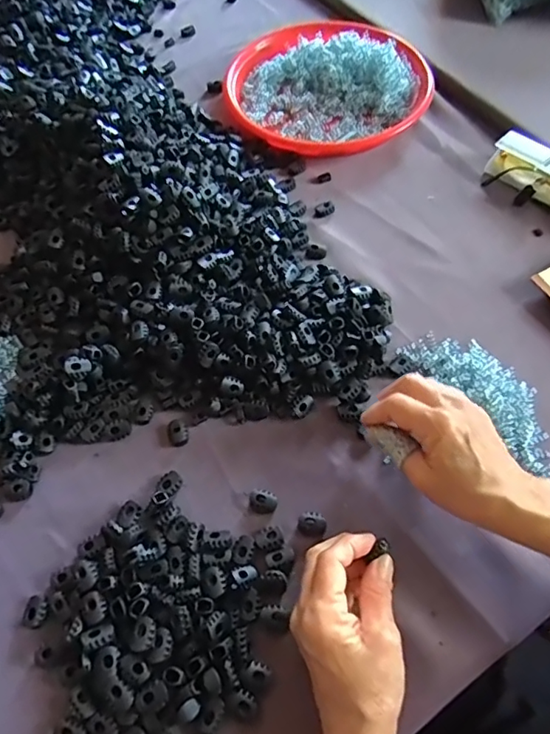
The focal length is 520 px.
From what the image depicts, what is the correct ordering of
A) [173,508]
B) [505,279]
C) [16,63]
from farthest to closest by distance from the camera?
[16,63] > [505,279] > [173,508]

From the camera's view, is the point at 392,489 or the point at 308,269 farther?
the point at 308,269

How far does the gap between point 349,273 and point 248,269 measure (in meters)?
0.112

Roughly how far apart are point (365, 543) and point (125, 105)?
0.508 metres

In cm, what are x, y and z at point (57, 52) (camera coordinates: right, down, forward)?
(-29.5, -42.6, 69.6)

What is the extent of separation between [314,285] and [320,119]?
0.909 feet

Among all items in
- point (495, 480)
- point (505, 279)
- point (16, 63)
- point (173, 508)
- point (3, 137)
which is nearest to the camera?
point (495, 480)

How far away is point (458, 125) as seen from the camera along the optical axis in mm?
647

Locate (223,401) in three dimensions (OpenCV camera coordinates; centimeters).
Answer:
(-4.5, 3.0, 45.6)

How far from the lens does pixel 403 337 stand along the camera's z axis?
19.43 inches

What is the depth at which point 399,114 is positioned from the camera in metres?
0.649

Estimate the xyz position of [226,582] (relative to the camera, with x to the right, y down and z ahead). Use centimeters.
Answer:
(-3.5, 15.5, 37.9)

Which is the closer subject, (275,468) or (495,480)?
(495,480)

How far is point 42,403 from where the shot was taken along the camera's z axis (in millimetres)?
454

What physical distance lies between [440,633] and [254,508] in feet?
0.522

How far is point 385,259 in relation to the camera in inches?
21.45

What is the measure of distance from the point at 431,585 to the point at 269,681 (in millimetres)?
134

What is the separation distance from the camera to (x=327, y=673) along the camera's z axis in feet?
1.042

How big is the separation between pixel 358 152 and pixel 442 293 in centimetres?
21.7

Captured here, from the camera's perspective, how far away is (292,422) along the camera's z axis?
1.499 ft

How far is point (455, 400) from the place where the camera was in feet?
1.218

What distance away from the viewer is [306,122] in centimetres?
64.5

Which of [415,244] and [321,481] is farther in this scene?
[415,244]
